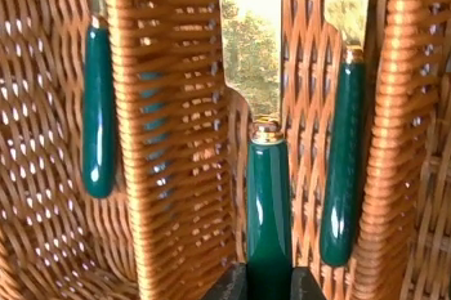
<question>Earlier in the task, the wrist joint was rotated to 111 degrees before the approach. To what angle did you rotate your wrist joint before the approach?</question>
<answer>111 degrees</answer>
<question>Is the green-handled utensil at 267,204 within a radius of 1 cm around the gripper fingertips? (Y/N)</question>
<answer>N</answer>
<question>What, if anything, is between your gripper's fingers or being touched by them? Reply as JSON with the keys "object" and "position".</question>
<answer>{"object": "green handle of the middle utensil", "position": "between the fingers"}</answer>
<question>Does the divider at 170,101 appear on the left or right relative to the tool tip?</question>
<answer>left</answer>
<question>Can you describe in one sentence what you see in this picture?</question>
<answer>Utensils with glossy dark green handles and gold-coloured collars are in a woven wicker basket, with the dark tips of a gripper at the bottom edge.</answer>
